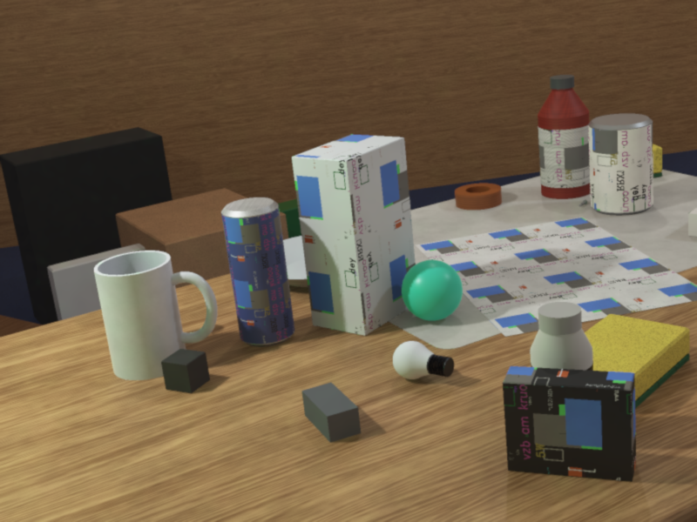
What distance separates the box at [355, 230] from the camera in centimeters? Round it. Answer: Roughly 95 cm.
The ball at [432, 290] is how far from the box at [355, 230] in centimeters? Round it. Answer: Best guess: 9 cm.
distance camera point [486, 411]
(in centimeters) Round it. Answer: Somewhere near 81 cm.
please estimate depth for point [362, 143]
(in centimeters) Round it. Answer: That's 98 cm.
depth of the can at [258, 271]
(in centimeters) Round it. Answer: About 95 cm from the camera.
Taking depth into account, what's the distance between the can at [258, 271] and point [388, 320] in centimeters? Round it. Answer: It comes to 14 cm.
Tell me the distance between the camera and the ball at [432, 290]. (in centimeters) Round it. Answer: The camera is 96 cm from the ball at [432, 290].
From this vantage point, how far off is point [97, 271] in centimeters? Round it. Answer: I'd estimate 93 cm.
